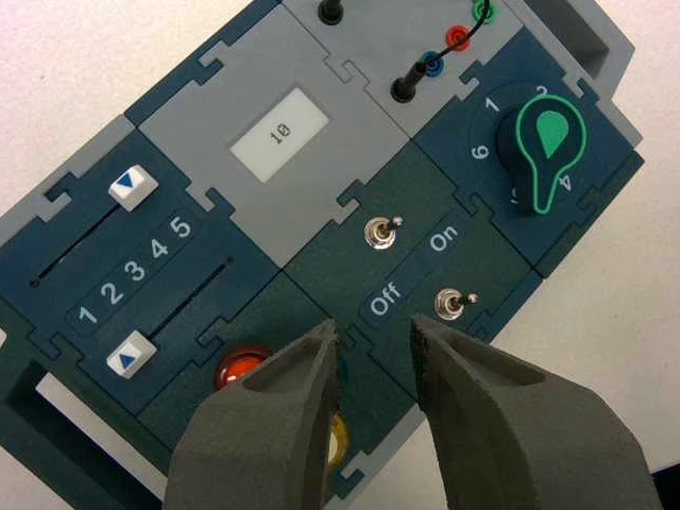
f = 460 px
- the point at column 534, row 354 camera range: 35 centimetres.
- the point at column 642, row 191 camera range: 37 centimetres.
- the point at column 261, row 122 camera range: 24 centimetres.
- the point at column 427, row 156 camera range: 25 centimetres.
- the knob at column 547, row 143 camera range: 24 centimetres.
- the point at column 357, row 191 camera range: 24 centimetres.
